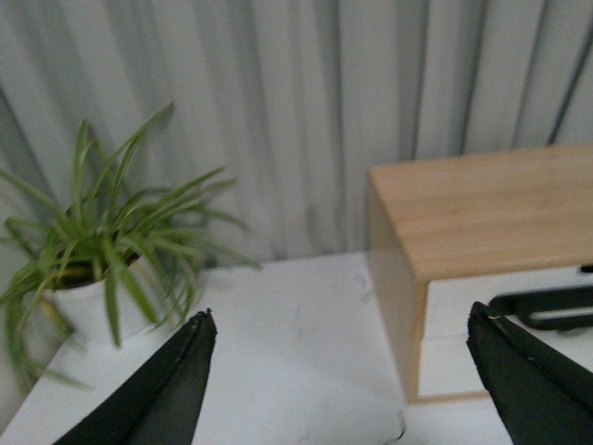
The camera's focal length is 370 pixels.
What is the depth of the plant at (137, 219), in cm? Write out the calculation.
True size ~ 32.7 cm
Edges: (21, 268), (232, 180)
Apparent size = sqrt((232 - 21)**2 + (268 - 180)**2) = 229 px
Depth = focal length * true size / apparent size = 370 * 32.7 / 229 = 52.8 cm
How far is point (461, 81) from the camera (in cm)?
54.4
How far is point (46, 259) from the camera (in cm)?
49.9
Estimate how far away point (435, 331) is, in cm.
37.0
